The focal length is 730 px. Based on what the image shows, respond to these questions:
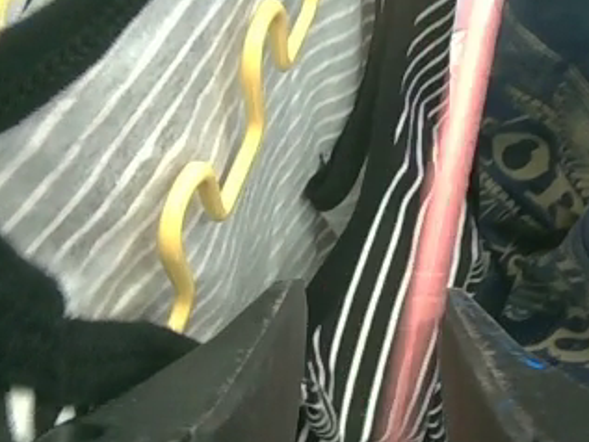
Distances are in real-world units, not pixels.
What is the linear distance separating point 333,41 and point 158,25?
0.138 meters

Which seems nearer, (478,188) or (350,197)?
(350,197)

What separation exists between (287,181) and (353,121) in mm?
43

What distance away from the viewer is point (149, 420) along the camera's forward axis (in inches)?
3.20

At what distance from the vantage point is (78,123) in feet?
0.371

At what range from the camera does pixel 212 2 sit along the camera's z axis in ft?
0.483

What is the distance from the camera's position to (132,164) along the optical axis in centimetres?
13.1

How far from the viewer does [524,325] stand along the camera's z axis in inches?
14.52

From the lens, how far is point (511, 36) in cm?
30.3

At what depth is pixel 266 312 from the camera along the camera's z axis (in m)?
0.123

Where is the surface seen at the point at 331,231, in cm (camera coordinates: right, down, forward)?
(1.6, 0.4, 30.1)

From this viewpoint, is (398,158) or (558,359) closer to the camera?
(398,158)

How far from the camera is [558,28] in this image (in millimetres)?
282

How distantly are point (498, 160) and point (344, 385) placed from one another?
0.584ft

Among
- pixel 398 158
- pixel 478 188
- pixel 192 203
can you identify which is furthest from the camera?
pixel 478 188

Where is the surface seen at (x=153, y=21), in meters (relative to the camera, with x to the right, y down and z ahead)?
(-0.024, -0.034, 0.128)

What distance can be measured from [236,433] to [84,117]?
60 mm

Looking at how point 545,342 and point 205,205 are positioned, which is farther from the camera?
point 545,342

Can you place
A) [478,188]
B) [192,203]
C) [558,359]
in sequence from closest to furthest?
1. [192,203]
2. [558,359]
3. [478,188]

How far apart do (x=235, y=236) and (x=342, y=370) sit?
78 millimetres

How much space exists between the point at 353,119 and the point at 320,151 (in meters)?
0.019

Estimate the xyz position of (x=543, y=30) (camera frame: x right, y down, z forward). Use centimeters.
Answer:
(10.2, -7.8, 28.9)

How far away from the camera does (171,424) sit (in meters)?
0.079
